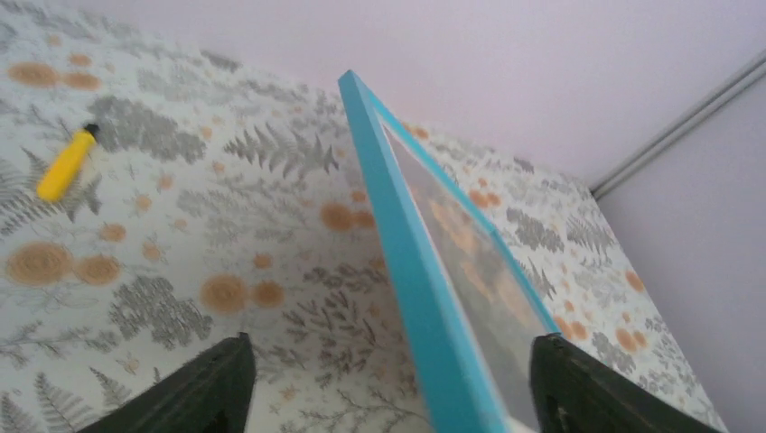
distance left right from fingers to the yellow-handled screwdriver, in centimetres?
30.3 cm to the left
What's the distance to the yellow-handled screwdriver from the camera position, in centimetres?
about 34.9 cm
